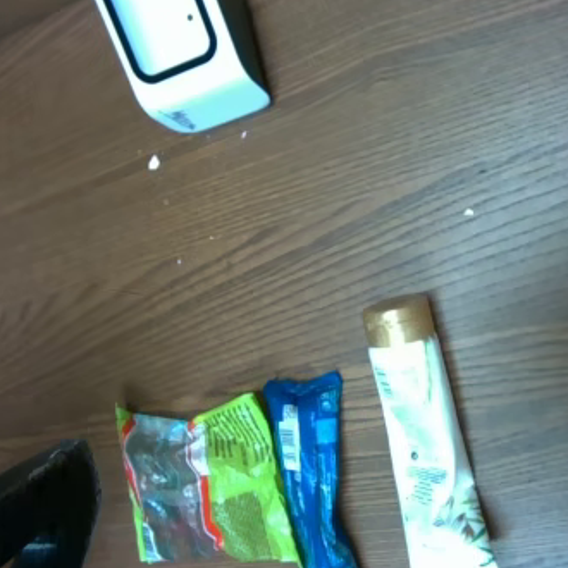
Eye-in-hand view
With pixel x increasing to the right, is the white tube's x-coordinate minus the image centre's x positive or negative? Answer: positive
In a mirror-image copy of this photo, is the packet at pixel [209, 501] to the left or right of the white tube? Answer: right
